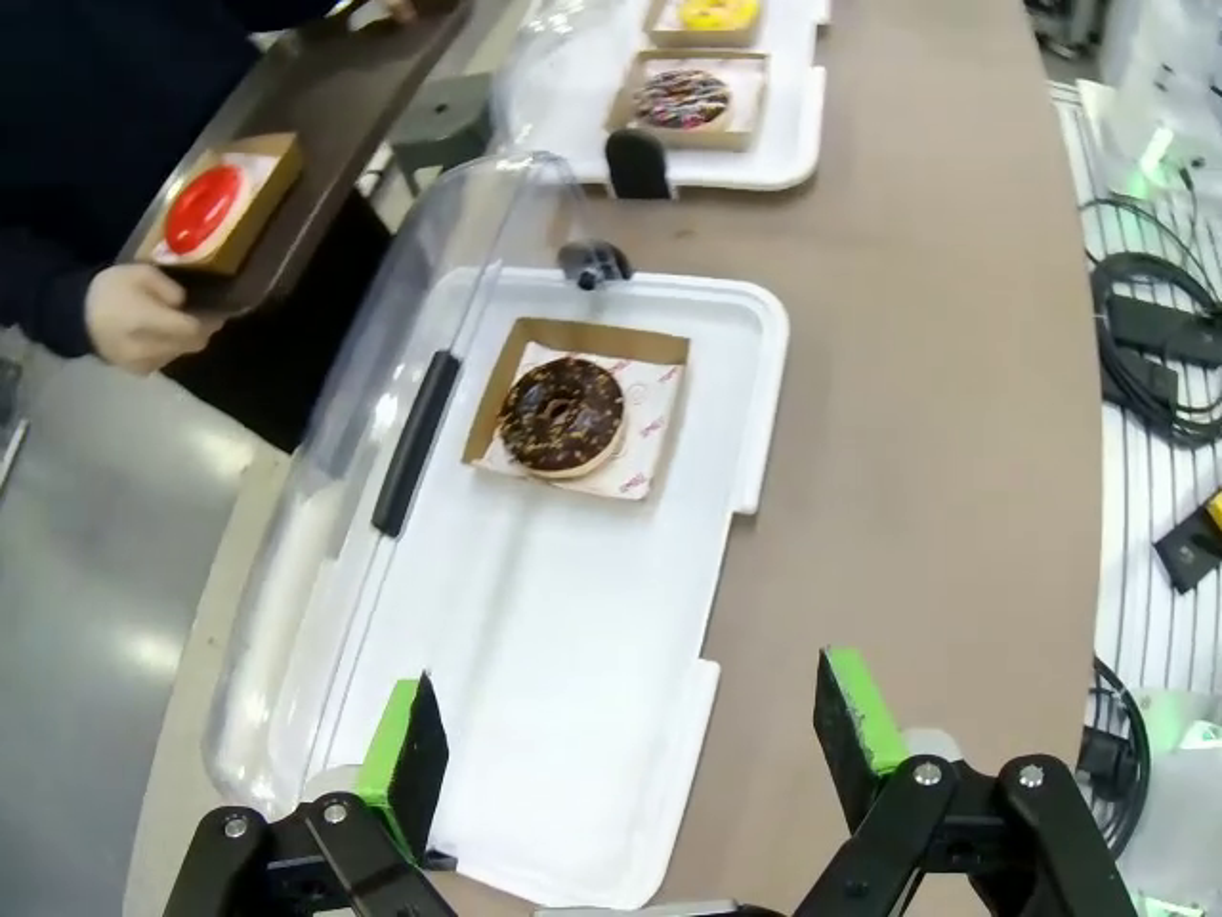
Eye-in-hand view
Seen from the camera, the chocolate donut at 562,411 lies at a depth of 489 millimeters.
From the lens, the box at 270,161 is about 448 millimeters away.
Edge to edge, the chocolate donut at 562,411 spans 92 millimeters.
